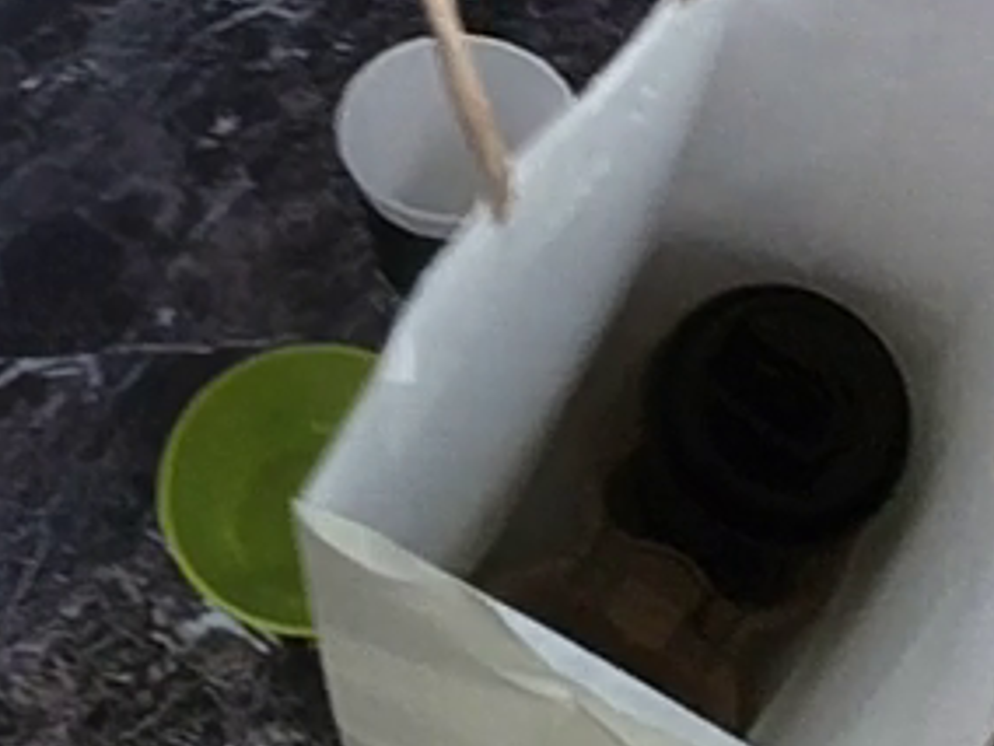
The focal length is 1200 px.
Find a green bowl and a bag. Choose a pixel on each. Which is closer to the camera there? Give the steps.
Green bowl: at (246, 446), depth: about 46.2 cm
Bag: at (894, 106), depth: about 31.3 cm
Depths: 31.3 < 46.2
Closer to the camera: bag
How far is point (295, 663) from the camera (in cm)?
44.5
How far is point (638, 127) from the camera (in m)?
0.280
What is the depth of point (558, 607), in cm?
41.4
